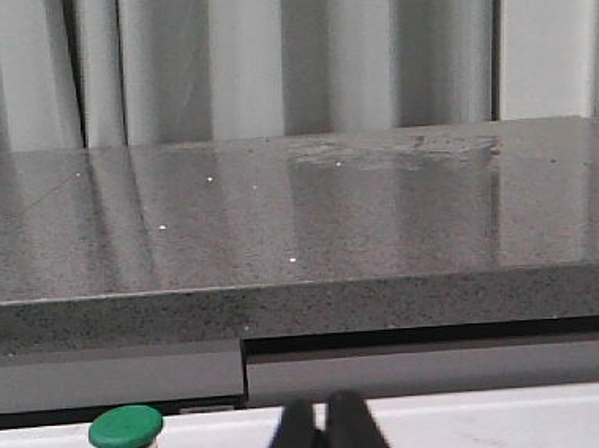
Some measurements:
Depth to the point at (569, 26), please.
(a) 2117 millimetres
(b) 1077 millimetres
Answer:
(b)
Estimate depth: the point at (154, 56).
(a) 2380 millimetres
(b) 1101 millimetres
Answer:
(b)
What depth would a depth sensor at the camera report for the point at (501, 37)?
(a) 1087 millimetres
(b) 498 millimetres
Answer:
(a)
Say the depth of the point at (354, 251).
(a) 586 millimetres
(b) 292 millimetres
(c) 145 millimetres
(d) 72 millimetres
Answer:
(a)
How far off is the point at (122, 349) from whoever took this picture?
(a) 1123 millimetres
(b) 544 millimetres
(c) 2316 millimetres
(d) 4777 millimetres
Answer:
(b)
